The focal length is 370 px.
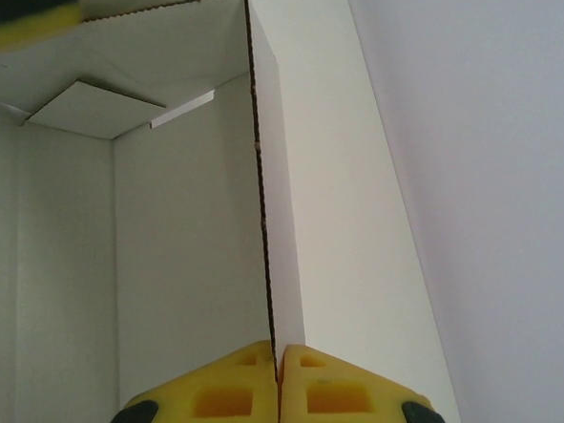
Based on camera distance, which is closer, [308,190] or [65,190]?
[65,190]

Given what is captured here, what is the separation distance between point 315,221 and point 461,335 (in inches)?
15.44

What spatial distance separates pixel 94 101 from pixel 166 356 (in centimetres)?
9.9

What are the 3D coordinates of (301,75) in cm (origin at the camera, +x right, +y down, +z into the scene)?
(1.7, -11.8, 32.6)

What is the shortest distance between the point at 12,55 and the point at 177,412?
109mm

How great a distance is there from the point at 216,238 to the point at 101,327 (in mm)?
61

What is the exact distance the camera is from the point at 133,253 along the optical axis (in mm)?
151

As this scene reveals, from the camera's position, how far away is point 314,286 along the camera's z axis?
0.936 feet

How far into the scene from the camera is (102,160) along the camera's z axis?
15.8 centimetres

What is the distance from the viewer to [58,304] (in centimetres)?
13.6

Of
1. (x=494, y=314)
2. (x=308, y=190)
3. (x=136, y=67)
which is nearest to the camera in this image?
(x=136, y=67)

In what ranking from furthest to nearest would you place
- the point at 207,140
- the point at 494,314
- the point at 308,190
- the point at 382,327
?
the point at 494,314 > the point at 382,327 > the point at 308,190 > the point at 207,140

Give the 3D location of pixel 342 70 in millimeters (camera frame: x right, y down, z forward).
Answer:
(65, -152, 403)

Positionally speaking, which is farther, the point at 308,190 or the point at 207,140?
the point at 308,190

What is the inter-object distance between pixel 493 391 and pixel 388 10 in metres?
0.559

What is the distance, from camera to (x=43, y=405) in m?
0.127

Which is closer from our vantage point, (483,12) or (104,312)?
(104,312)

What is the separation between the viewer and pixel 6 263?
0.411 ft

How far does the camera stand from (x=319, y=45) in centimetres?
36.7

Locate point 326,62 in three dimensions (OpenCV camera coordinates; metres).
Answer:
(0.045, -0.149, 0.374)

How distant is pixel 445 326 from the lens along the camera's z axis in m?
0.563

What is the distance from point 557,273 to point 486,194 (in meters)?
0.126

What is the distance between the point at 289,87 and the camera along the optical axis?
1.008 ft
